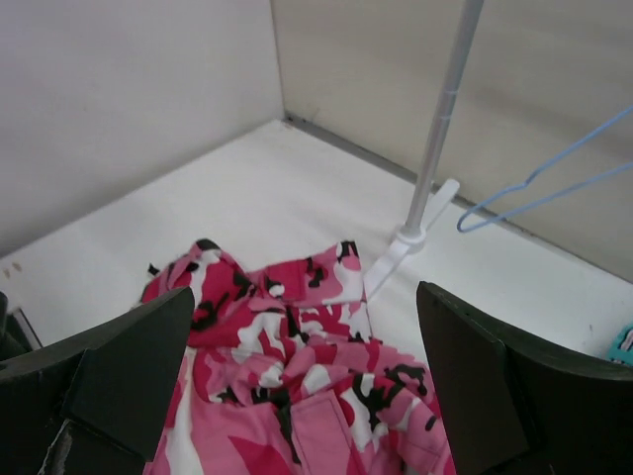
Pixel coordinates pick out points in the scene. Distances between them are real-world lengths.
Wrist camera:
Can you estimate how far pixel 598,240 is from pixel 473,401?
71.8 cm
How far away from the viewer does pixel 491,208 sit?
77.6 cm
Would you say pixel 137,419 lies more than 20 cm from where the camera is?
No
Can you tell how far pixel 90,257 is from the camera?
70.8 cm
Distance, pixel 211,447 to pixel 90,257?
45.8 cm
